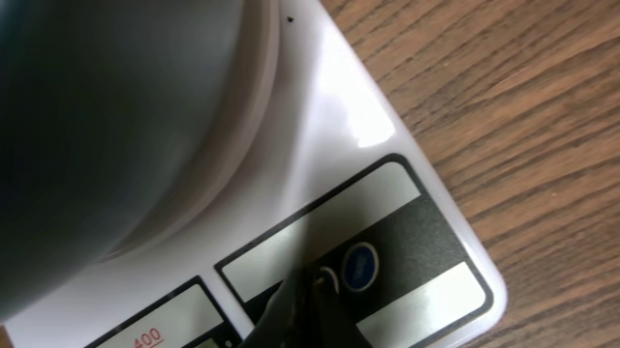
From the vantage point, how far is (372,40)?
0.380ft

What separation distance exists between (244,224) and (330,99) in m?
0.047

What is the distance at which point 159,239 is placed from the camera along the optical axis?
0.327ft

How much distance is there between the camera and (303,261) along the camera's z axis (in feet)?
0.317

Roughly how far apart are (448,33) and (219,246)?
0.108 metres

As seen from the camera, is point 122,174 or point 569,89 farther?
point 569,89

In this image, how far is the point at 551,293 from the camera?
0.104 metres

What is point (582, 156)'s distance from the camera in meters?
0.104

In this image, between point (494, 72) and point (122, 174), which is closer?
point (122, 174)

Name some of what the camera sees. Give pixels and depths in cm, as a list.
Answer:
- flat shiny white scale [378, 126]: 9.3 cm

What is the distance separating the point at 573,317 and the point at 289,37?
0.130m

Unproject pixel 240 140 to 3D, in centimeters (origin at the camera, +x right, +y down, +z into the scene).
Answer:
(-2.1, -1.0, 9.4)

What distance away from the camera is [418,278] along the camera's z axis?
0.094 m

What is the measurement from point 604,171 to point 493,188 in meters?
0.035

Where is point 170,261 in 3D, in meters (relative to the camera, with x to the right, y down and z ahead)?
(-0.045, 0.028, 0.101)

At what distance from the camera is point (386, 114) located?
0.093m

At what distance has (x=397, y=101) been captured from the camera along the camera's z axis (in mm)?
114
